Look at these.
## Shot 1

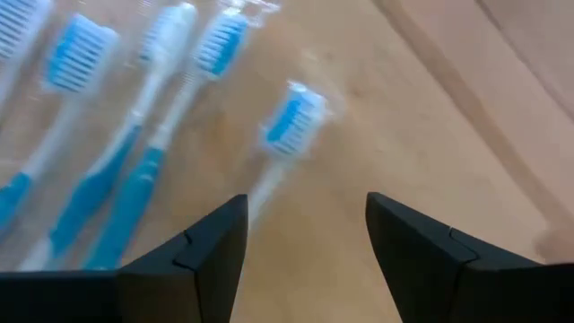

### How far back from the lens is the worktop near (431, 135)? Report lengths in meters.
0.133

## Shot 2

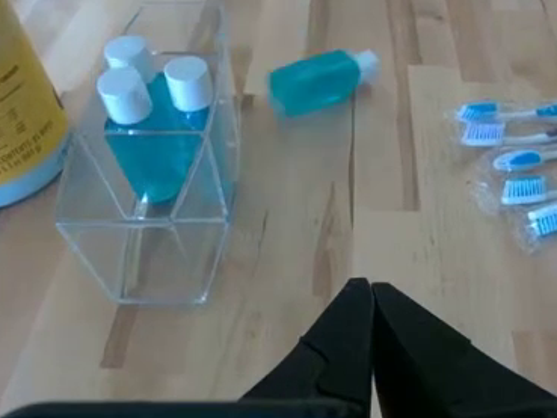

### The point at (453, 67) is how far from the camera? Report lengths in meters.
0.399

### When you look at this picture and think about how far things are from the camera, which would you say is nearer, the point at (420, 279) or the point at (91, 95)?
point at (420, 279)

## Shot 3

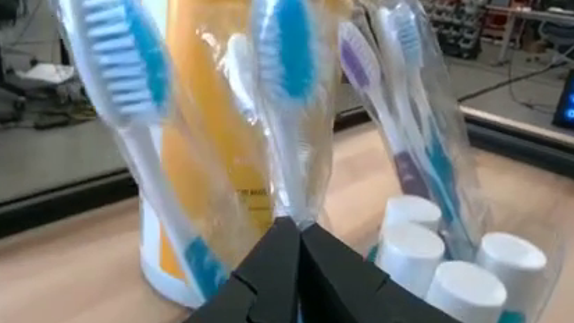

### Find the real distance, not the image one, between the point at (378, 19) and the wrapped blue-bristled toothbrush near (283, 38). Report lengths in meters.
0.089

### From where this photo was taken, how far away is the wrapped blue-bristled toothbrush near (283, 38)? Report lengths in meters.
0.125

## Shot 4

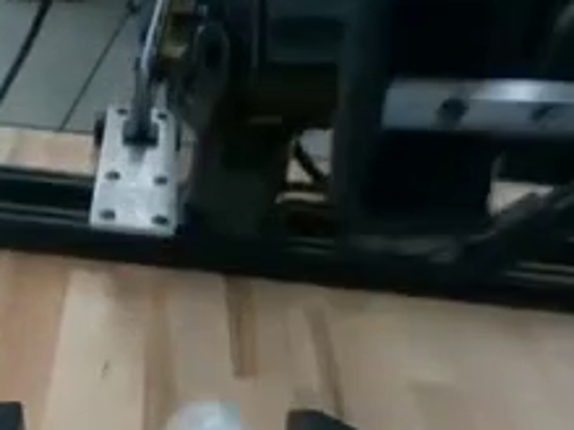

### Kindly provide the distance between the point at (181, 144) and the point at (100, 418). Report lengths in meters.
0.206

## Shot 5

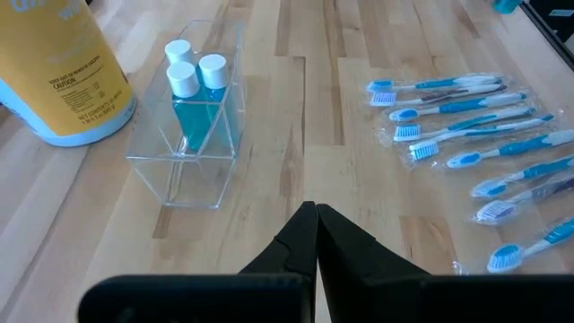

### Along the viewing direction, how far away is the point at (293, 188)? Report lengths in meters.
0.282

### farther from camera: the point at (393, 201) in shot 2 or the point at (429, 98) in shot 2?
point at (429, 98) in shot 2

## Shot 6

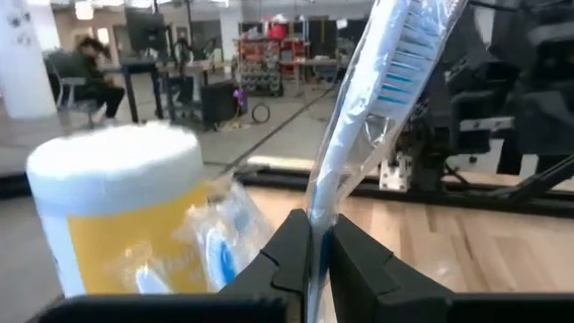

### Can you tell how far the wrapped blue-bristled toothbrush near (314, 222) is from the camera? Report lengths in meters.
0.096

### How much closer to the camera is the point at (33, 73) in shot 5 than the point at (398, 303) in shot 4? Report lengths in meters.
0.269

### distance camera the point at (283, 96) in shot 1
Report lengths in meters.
0.126

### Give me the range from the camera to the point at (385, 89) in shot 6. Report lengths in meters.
0.093

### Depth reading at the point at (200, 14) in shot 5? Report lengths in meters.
0.462

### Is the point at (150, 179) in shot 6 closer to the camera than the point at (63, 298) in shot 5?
yep

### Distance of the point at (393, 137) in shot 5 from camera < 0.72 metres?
yep

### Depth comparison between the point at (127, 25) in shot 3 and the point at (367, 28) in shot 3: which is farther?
point at (367, 28) in shot 3

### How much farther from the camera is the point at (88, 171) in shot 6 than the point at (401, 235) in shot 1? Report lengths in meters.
0.100

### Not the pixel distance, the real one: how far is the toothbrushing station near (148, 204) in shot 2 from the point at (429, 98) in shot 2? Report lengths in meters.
0.225

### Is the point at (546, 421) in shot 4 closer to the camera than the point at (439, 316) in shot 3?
nope

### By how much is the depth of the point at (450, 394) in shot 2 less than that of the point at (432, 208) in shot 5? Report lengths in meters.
0.213

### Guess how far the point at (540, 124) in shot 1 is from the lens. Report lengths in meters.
0.140

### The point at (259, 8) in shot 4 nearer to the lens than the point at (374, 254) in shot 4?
yep

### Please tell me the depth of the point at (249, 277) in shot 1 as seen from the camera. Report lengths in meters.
0.121

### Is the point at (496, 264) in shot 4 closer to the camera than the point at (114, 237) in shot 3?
nope

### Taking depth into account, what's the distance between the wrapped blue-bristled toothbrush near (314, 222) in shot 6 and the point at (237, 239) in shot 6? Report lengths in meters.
0.149

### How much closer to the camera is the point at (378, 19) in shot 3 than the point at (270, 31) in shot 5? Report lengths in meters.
0.237

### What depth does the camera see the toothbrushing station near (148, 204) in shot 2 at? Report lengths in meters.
0.325

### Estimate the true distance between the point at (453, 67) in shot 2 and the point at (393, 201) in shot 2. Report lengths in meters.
0.158

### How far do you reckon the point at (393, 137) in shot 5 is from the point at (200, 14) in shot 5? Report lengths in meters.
0.364

